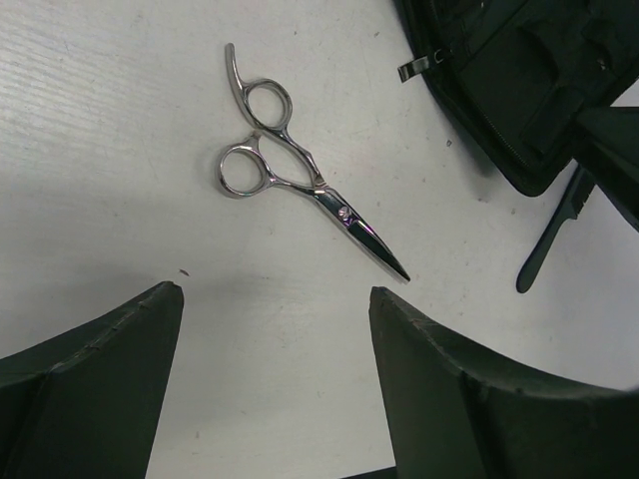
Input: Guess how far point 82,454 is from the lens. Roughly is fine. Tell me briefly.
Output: I'd say 8cm.
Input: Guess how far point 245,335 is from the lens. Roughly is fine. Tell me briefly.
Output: I'd say 21cm.
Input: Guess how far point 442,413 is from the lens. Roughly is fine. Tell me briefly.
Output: I'd say 8cm.
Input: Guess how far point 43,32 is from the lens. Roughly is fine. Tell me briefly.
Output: I'd say 15cm.
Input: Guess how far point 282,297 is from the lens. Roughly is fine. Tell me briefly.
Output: I'd say 22cm.
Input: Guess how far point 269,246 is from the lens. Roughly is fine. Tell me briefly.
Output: I'd say 22cm.
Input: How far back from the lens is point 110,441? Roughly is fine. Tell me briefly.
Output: About 9cm from the camera.
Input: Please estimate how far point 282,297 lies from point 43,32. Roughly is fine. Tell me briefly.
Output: It comes to 15cm.
